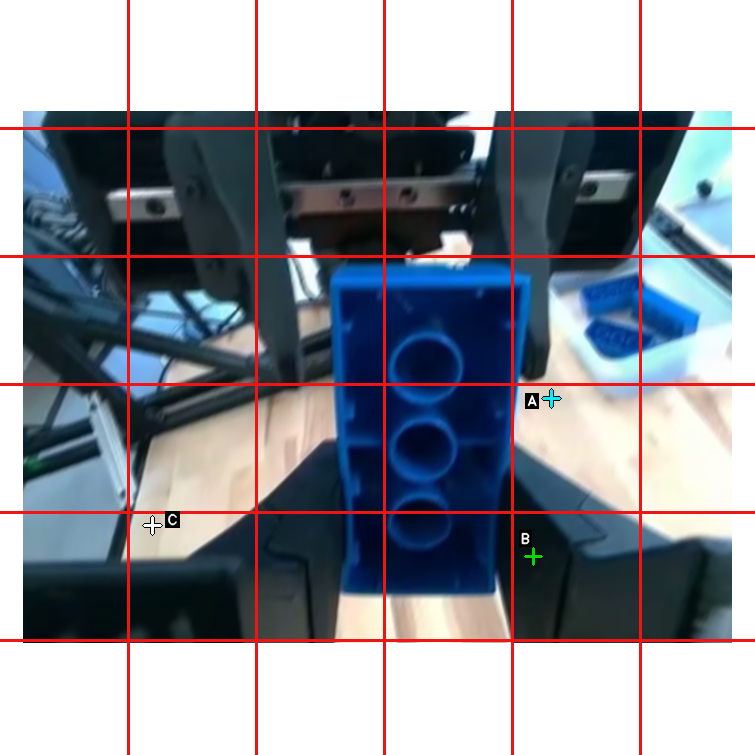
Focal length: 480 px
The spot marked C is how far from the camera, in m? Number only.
0.573

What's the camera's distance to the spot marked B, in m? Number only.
0.073

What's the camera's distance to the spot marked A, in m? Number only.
0.510

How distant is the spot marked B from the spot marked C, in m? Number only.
0.602

